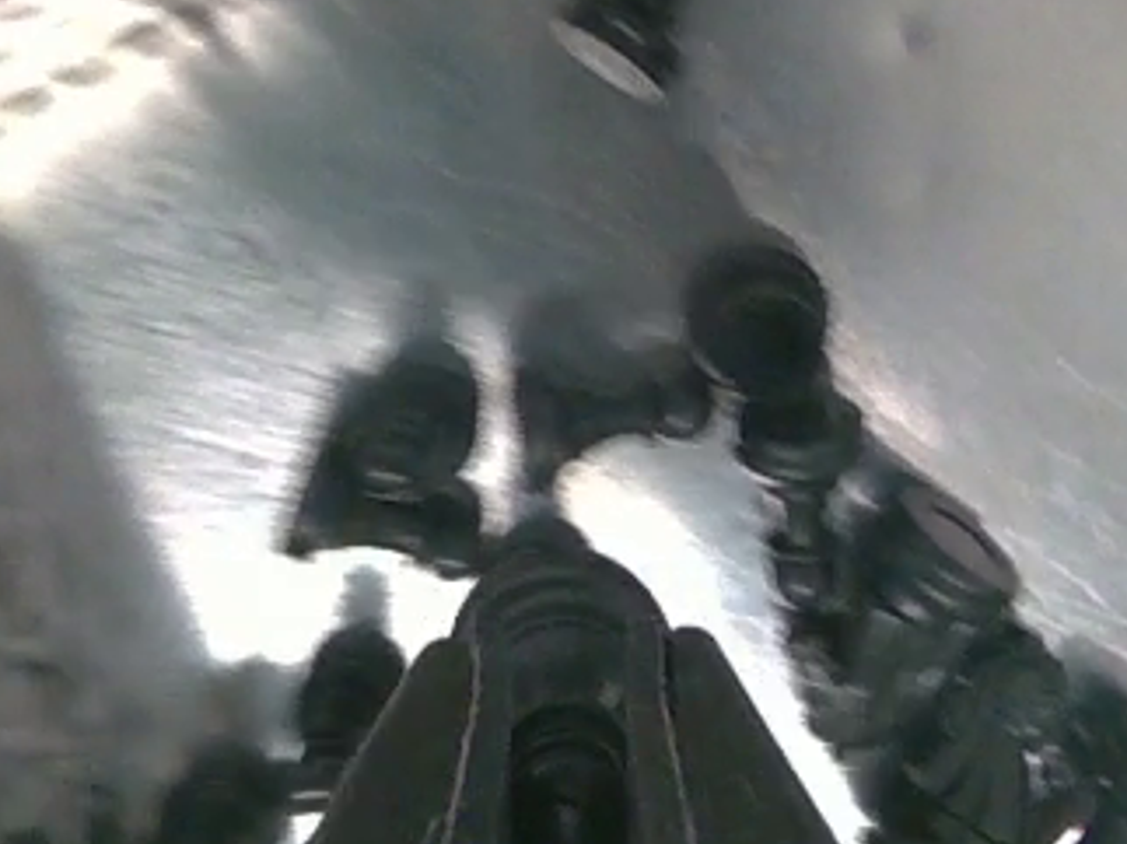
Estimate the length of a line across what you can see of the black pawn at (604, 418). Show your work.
Actual size ≈ 2.2 cm
Edge pixels: (519, 433), (708, 400)
Size in pixels = √((708 − 519)² + (433 − 400)²) = 192 px
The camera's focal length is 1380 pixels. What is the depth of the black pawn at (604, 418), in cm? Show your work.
Distance = focal length × actual size ÷ size in pixels = 1380 × 2.2 ÷ 192 = 15.8 cm
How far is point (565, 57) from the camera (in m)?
0.162
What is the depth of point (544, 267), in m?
0.164
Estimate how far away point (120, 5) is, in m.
0.146
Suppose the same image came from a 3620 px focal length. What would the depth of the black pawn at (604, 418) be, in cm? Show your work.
Distance = focal length × actual size ÷ size in pixels = 3620 × 2.2 ÷ 192 = 41.5 cm
